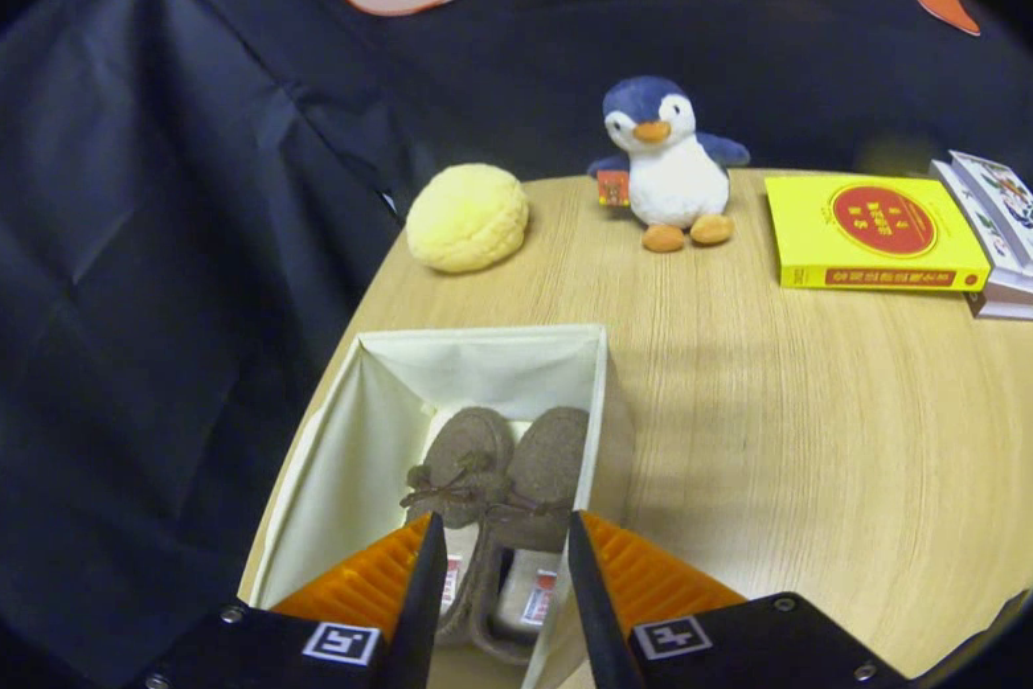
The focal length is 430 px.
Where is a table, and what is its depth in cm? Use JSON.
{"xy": [836, 447], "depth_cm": 29.3}
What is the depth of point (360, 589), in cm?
9.4
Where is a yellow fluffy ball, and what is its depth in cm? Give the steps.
Pixel: (467, 220)
Endpoints: (406, 219), (528, 219)
Size in pixels = 528 − 406 = 122 px
Physical size ≈ 16.3 cm
Distance from the camera = focal length × physical size ÷ size in pixels = 430 × 16.3 ÷ 122 = 57.5 cm
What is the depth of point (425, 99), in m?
0.736
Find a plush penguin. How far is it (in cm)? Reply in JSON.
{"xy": [664, 167], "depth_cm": 43.1}
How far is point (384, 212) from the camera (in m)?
1.006
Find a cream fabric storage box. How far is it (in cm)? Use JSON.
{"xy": [335, 447], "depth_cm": 31.2}
